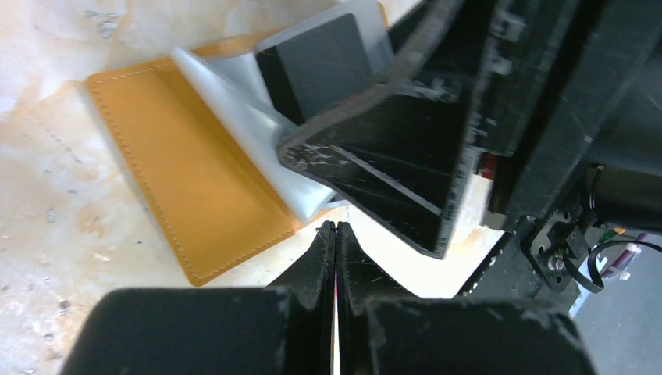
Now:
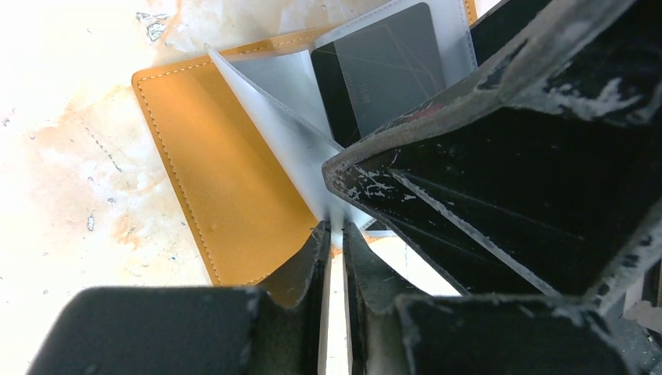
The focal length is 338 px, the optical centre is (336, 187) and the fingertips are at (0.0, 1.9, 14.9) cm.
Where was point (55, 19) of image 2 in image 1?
out of view
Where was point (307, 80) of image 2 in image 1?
[255, 78]
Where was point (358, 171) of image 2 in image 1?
[305, 146]
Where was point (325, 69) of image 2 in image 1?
[270, 69]
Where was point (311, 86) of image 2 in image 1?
[259, 83]
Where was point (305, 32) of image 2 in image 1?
[249, 36]
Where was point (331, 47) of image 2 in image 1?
[274, 50]
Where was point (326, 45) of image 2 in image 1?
[269, 49]
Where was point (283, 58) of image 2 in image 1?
[232, 59]
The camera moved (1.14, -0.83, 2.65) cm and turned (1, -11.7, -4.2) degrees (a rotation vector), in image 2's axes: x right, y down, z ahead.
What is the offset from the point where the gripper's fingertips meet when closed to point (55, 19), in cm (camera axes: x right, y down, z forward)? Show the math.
Match in image 1: out of view, so can't triangulate
Estimated depth ≈ 13.1 cm
Right of the camera ≈ -11.1 cm
Down from the camera ≈ -6.6 cm
Offset = (right, down, depth) − fingertips = (-11.1, -6.6, 13.1) − (0.0, 1.9, 14.9) = (-11.1, -8.5, -1.8) cm
Would the fingertips close on that exact spot? no
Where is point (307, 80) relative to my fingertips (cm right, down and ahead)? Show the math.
Match in image 1: (255, 78)
Lens distortion: small
With the camera's turn undone = (255, 78) rotated by (-1, 11.7, 4.2) degrees = (333, 84)
Parallax in x = 333 − 307 = 26 px
Pixels from centre = 333 − 336 = -3 px
Depth = (focal length × move right − pixels from centre × move ahead) ÷ parallax = (338 × 1.14 − (-3) × 2.65) ÷ 26 = (385.32 − (-7.95)) ÷ 26 = 393.27 ÷ 26 = 15.1 cm
Right of the camera = (x − centre x) × depth ÷ focal length = (307 − 336) × 15.1 ÷ 338 = -1.3 cm
Down from the camera = (y − centre y) × depth ÷ focal length = (80 − 187) × 15.1 ÷ 338 = -4.8 cm
Offset = (right, down, depth) − fingertips = (-1.3, -4.8, 15.1) − (0.0, 1.9, 14.9) = (-1.3, -6.7, 0.2) cm
Would the fingertips close on that exact spot? no
